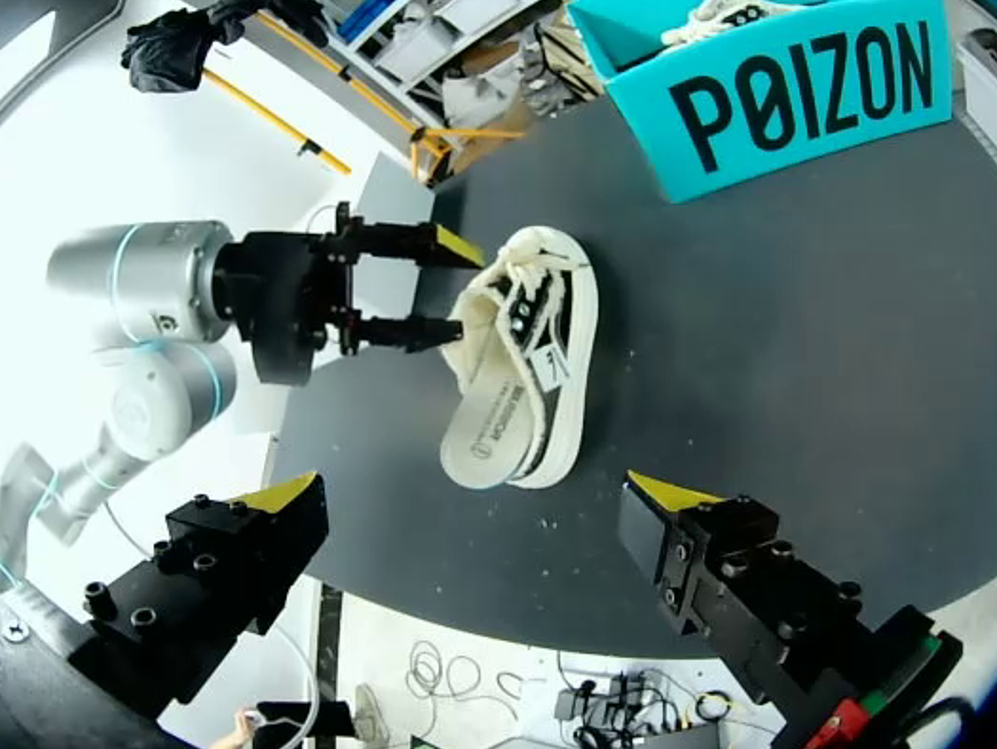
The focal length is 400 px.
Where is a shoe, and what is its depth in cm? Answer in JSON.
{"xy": [523, 364], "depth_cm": 30.0}
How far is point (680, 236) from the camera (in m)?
0.337
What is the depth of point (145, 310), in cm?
21.9
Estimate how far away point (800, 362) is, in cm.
22.2
